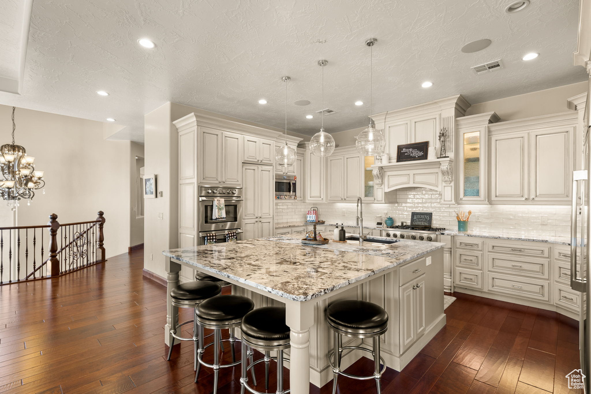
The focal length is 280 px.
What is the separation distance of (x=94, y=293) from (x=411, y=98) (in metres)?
5.76

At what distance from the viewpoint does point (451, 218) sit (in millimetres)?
4898

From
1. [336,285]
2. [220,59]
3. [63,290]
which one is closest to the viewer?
[336,285]

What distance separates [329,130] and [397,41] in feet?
12.7

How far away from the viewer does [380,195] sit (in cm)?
545

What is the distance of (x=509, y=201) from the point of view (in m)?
4.19

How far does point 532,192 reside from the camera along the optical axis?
4000mm

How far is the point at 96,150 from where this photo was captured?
766cm

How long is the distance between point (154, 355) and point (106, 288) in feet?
8.56

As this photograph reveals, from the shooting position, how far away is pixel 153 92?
4180 millimetres

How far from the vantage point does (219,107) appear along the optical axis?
4.88 metres

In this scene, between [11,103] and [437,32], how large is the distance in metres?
6.13

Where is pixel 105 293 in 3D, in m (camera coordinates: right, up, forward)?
(-2.91, -1.48, 4.30)

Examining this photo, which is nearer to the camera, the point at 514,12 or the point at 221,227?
the point at 514,12

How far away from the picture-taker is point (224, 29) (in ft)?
8.66

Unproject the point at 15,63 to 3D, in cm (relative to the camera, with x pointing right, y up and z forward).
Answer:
(-354, 170, 356)

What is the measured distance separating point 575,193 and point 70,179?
9.40m

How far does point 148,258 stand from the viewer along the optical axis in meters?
5.28

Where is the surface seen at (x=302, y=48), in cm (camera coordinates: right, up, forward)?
(8, 157, 296)

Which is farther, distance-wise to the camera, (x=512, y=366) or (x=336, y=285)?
(x=512, y=366)

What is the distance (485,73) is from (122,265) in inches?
293

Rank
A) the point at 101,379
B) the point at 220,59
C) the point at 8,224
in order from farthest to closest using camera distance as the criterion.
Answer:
1. the point at 8,224
2. the point at 220,59
3. the point at 101,379

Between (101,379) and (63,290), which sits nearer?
(101,379)
